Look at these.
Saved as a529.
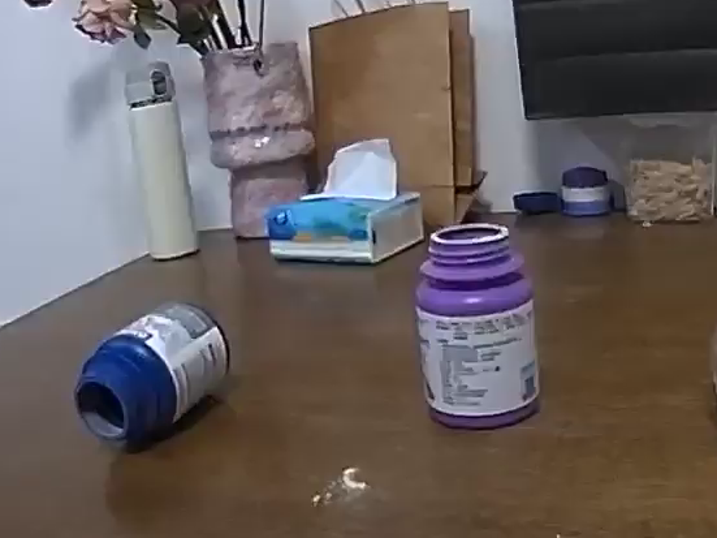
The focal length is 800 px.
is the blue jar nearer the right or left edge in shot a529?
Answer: Left.
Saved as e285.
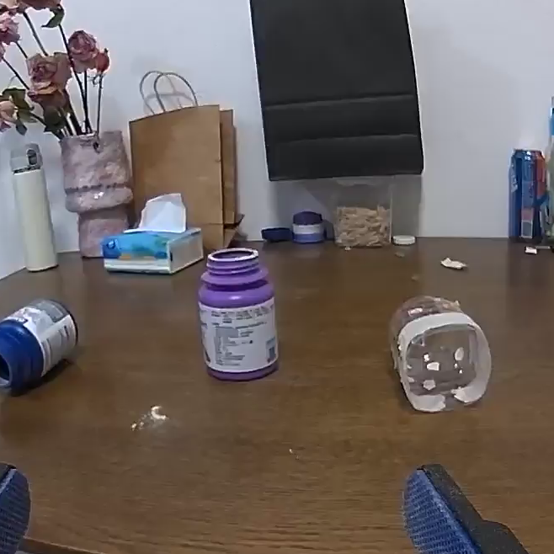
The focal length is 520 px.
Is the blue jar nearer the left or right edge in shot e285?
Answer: Left.
